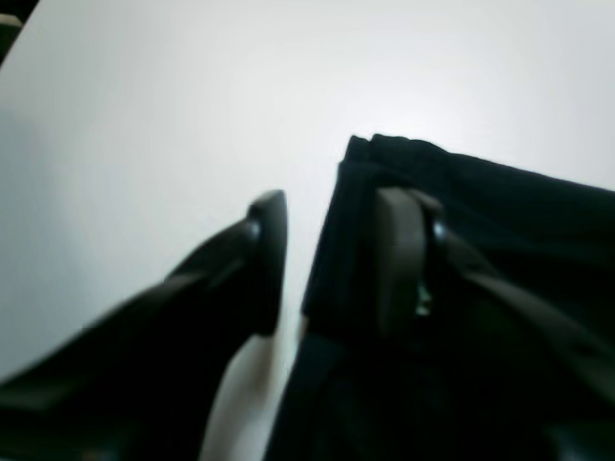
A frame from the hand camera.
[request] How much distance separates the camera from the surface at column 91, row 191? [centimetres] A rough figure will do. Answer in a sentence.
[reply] That's 21 cm.
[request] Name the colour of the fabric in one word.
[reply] Black
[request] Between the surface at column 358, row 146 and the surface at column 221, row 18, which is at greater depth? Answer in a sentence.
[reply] The surface at column 221, row 18 is farther.
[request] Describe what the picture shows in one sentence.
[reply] Two blurry, dark gripper fingers reach over a piece of folded black fabric lying on a plain white surface.
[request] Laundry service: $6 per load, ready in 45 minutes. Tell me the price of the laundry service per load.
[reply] $6 per load
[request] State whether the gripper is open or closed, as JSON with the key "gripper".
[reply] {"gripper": "open"}
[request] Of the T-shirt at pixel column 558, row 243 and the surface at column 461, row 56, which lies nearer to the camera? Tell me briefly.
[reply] Going with the T-shirt at pixel column 558, row 243.
